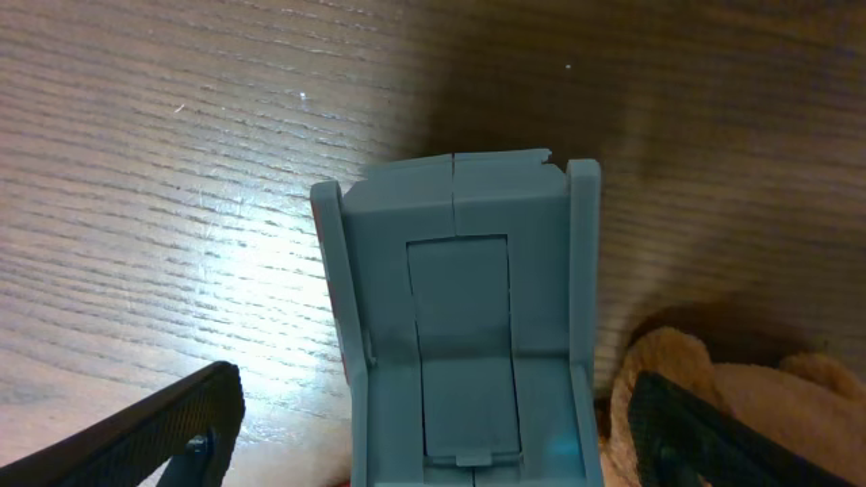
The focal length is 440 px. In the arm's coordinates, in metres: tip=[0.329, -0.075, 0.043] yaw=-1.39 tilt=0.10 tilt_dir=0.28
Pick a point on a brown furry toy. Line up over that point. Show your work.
Brown furry toy: at (799, 401)
Spot straight below the gripper: (428, 402)
Error right in the picture ≈ 0.098 m
Error up in the picture ≈ -0.014 m
Picture right, in the arm's axes = (cos(yaw), sin(yaw)) = (cos(-1.39), sin(-1.39)) = (0.180, -0.984)
Picture up, in the arm's axes = (-sin(yaw), cos(yaw)) = (0.984, 0.180)
Move = error right × picture right + error up × picture up = 0.098 × (0.180, -0.984) + (-0.014) × (0.984, 0.180) = (0.004, -0.099) m
New position = tip + move = (0.329, -0.075) + (0.004, -0.099) = (0.333, -0.174) m
Length of the move = √(0.004² + (-0.099)²) = 0.099 m
Lined up before the move (within 0.02 m)? 0.099 ≥ 0.02, so no
